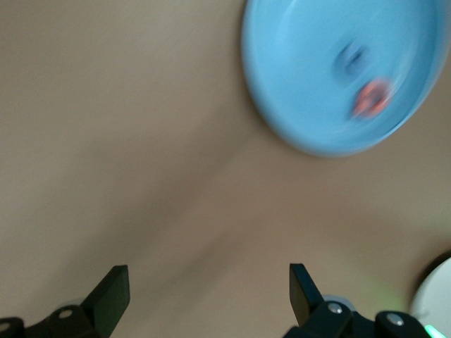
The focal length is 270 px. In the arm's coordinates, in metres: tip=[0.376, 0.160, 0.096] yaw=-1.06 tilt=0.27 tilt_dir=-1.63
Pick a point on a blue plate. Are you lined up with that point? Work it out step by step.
Blue plate: at (312, 52)
Where the gripper would land: (190, 205)
Gap right in the image: about 0.120 m
Gap up in the image: about 0.140 m
Image right, in the arm's axes = (cos(yaw), sin(yaw)) = (cos(-1.06), sin(-1.06)) = (0.489, -0.872)
Image up, in the arm's axes = (-sin(yaw), cos(yaw)) = (0.872, 0.489)
Move = gap right * image right + gap up * image up = 0.120 * (0.489, -0.872) + 0.140 * (0.872, 0.489) = (0.181, -0.036) m
New position = tip + move = (0.376, 0.160) + (0.181, -0.036) = (0.557, 0.124) m
Distance to move = sqrt(0.181^2 + (-0.036)^2) = 0.185 m
Lined up (within 0.02 m)? 0.185 >= 0.02, so no
